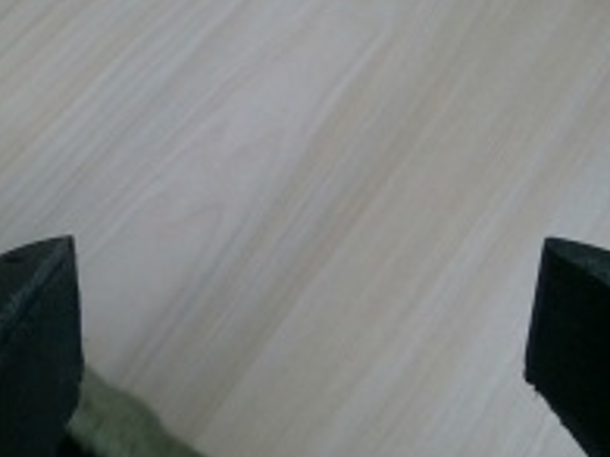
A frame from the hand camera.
Depth of point (67, 189) from the viewer? Answer in millimetres. Digits only.
275
From the camera, how far is point (561, 173)? Answer in millimetres. Digits only.
305
Point (123, 399) and point (67, 189): distance? Answer in millimetres. Digits only.
90
how far away is point (458, 158) from the camera in this shot
Answer in millimetres. Digits only.
301
